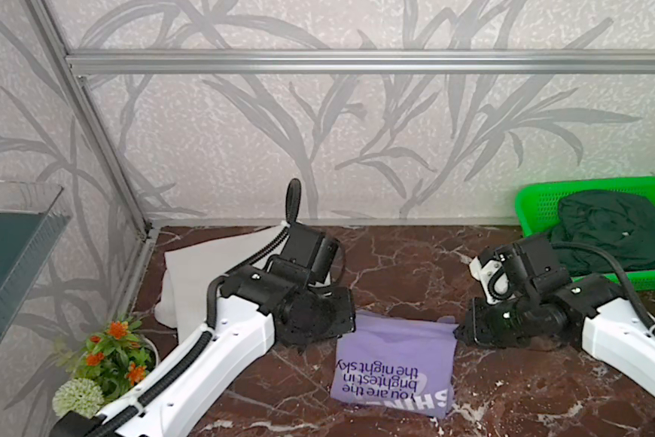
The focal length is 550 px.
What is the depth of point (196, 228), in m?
1.249
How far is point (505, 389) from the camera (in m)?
0.984
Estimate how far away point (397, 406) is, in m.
0.916
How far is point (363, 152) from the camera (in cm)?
115.5
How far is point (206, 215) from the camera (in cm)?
127.4
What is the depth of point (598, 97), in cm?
106.1
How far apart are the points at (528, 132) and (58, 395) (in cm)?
94.6
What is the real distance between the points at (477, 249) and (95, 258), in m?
0.787
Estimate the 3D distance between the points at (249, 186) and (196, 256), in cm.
19.1
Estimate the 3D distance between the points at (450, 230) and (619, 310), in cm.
66.0
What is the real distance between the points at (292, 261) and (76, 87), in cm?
63.0
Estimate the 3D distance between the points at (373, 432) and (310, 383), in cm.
14.5
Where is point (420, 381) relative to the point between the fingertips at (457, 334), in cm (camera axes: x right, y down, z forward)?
-5.5, 8.0, 3.3
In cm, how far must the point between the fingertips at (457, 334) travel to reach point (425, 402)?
13.3
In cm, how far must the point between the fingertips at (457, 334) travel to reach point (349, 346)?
16.9
